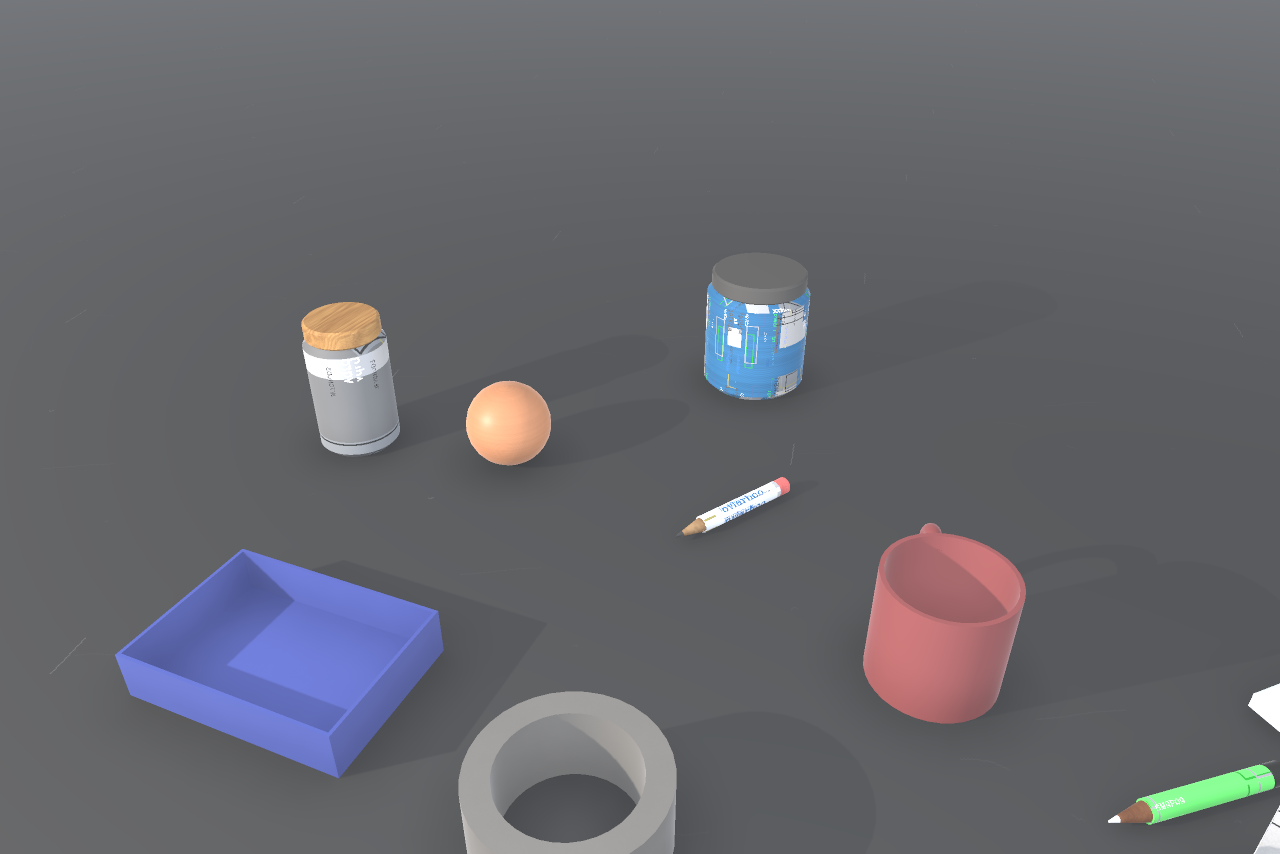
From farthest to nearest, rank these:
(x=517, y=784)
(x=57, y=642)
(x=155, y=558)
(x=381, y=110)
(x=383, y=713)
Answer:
(x=381, y=110), (x=155, y=558), (x=57, y=642), (x=383, y=713), (x=517, y=784)

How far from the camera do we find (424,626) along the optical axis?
1.935ft

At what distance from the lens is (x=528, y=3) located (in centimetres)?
260.9

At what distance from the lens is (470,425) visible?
76.3 centimetres

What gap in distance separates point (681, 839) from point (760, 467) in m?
0.343

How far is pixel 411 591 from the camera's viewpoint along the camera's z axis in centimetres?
66.5

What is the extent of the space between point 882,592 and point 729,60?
1.702m

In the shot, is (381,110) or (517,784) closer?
(517,784)

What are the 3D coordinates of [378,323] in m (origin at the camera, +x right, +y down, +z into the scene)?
(-0.202, -0.080, 0.764)

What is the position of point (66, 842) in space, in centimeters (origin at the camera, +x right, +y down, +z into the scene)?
(-29.2, 21.2, 50.4)

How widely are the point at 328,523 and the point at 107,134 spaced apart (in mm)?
1179

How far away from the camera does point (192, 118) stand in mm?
1656

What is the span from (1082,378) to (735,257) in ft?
1.123

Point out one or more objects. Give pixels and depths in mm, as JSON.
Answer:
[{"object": "marker", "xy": [1202, 794], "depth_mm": 515}]

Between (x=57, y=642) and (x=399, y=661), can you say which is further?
(x=57, y=642)

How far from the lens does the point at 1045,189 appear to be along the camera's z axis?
1.360 m

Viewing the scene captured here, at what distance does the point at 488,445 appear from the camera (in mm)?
757

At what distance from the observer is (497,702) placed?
58.3 cm
